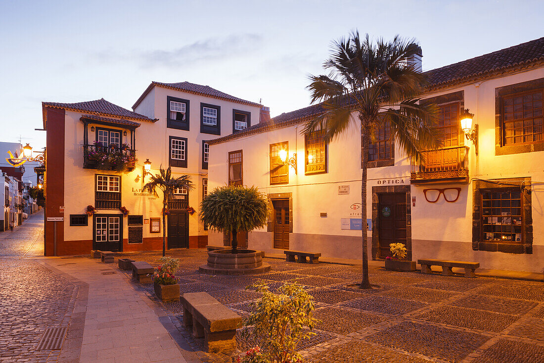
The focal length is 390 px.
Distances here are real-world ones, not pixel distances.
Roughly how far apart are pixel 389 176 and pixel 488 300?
751 centimetres

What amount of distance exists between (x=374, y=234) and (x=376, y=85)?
739 centimetres

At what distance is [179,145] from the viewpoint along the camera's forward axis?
1020 inches

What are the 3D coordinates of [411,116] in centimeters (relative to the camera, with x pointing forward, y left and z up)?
(1023, -369, 173)

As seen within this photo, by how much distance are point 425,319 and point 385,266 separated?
6.89 metres

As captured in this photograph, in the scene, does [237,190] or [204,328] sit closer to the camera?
[204,328]

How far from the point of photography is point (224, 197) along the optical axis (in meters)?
13.4

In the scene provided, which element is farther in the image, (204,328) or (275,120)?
(275,120)

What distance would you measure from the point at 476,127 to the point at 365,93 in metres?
5.04

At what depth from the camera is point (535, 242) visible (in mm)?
11547

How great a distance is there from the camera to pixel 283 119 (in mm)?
21641

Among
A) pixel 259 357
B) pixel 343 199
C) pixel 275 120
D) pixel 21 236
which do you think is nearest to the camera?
pixel 259 357

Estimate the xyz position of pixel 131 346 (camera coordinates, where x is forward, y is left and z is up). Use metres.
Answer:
(5.45, 1.98, -2.32)

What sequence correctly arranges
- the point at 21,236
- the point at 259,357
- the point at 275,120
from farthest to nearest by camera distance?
the point at 21,236 > the point at 275,120 > the point at 259,357

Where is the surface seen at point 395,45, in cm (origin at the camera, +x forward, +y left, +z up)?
(987, -315, 345)

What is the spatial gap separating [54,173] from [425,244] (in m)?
19.1

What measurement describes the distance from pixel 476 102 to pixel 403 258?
19.0ft

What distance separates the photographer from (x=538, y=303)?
8039mm

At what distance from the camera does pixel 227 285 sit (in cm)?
1059

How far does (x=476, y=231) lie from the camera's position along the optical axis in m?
12.8

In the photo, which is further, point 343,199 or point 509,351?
point 343,199

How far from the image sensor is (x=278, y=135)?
20.6 meters

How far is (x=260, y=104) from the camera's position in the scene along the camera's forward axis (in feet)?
96.7
